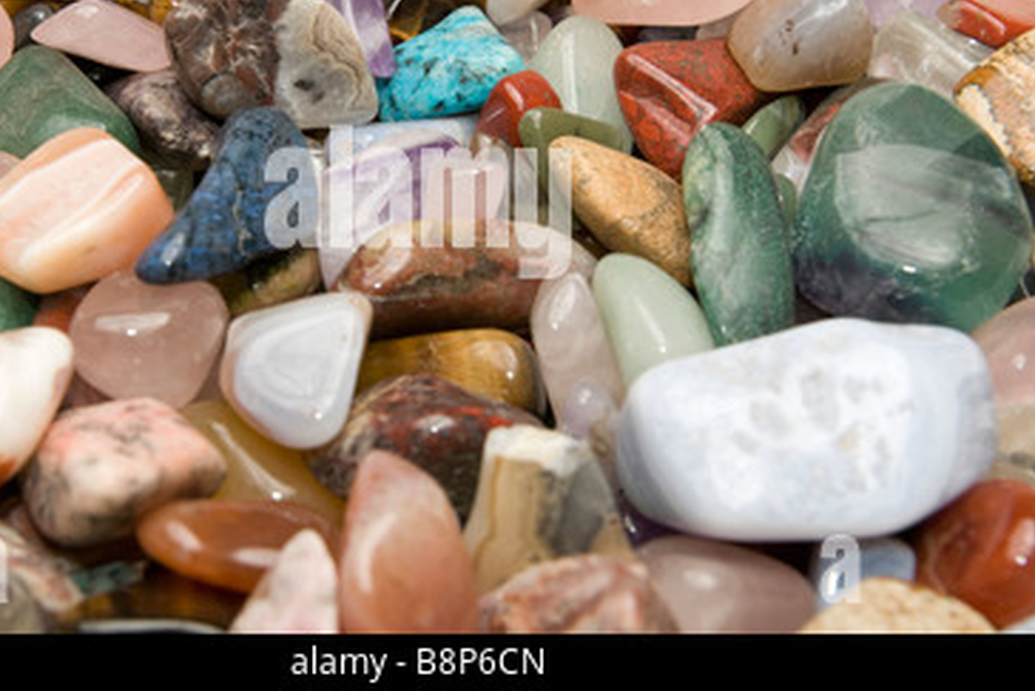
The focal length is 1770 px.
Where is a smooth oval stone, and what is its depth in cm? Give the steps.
Position in the image: (808, 433)
Edge pixels: (618, 459), (993, 408)
Apparent size = sqrt((993 - 618)**2 + (459 - 408)**2) = 378 px
True size ~ 3.9 cm
Depth = focal length * true size / apparent size = 1770 * 3.9 / 378 = 18.3 cm
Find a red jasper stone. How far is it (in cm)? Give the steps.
Position in the image: (680, 95)
Edge pixels: (624, 112), (746, 75)
Apparent size = sqrt((746 - 624)**2 + (112 - 75)**2) = 127 px
True size ~ 1.6 cm
Depth = focal length * true size / apparent size = 1770 * 1.6 / 127 = 22.3 cm
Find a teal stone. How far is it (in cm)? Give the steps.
Position in the image: (911, 214)
Edge pixels: (845, 103), (976, 325)
Apparent size = sqrt((976 - 845)**2 + (325 - 103)**2) = 258 px
True size ~ 3.0 cm
Depth = focal length * true size / apparent size = 1770 * 3.0 / 258 = 20.6 cm
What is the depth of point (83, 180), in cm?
20.3
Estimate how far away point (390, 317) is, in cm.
20.4
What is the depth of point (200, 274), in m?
0.199
